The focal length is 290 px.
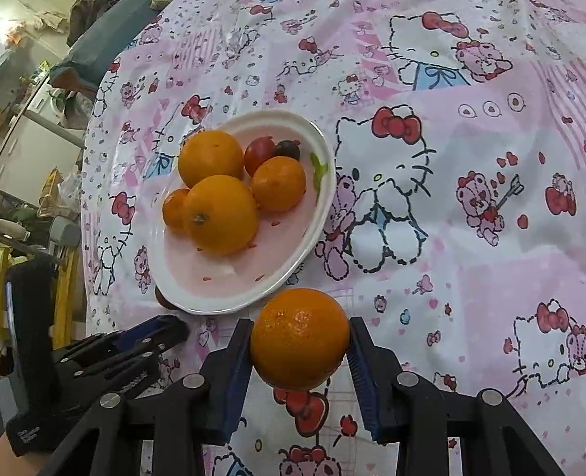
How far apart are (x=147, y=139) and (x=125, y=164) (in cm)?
4.7

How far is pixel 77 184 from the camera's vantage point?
1558 mm

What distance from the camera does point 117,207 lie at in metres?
0.324

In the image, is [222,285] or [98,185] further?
[98,185]

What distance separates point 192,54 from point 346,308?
1.568 ft

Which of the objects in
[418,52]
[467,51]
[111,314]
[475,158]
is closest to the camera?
[475,158]

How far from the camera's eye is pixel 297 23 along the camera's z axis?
0.323 meters

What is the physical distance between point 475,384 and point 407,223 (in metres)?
0.113

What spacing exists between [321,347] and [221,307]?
0.125m

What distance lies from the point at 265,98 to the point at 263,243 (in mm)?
163

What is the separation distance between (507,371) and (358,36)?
0.342 meters

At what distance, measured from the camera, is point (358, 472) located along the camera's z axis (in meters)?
0.128

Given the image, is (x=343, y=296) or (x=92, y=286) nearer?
(x=343, y=296)

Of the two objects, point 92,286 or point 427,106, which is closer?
point 427,106

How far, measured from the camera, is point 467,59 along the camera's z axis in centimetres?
18.9

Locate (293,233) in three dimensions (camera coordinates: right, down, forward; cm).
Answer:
(0.0, -0.3, 22.2)

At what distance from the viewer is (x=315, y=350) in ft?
0.305

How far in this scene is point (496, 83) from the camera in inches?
6.58

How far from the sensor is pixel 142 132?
378 millimetres

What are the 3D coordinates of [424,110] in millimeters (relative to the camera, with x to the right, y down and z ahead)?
(102, -101, 195)

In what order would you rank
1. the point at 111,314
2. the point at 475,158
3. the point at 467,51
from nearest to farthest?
the point at 475,158 < the point at 467,51 < the point at 111,314

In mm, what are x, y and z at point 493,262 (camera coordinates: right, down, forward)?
(127, 14, 150)

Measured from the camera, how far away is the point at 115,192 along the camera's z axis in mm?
332
